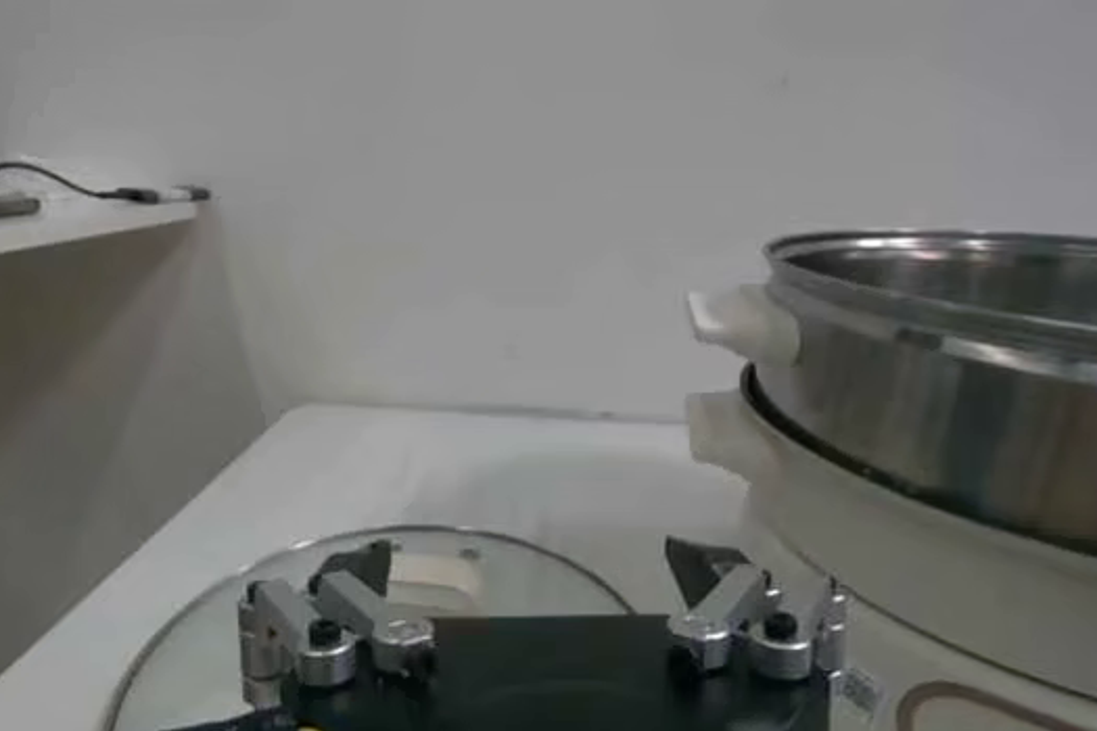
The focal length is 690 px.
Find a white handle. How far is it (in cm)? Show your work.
Location: (742, 320)
Edge pixels: (692, 324), (797, 324)
Apparent size = 797 − 692 = 105 px
Physical size ≈ 4.5 cm
Depth = focal length × physical size / apparent size = 690 × 4.5 / 105 = 29.6 cm
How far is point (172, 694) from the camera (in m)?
0.355
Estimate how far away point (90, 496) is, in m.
0.826
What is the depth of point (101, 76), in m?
0.663
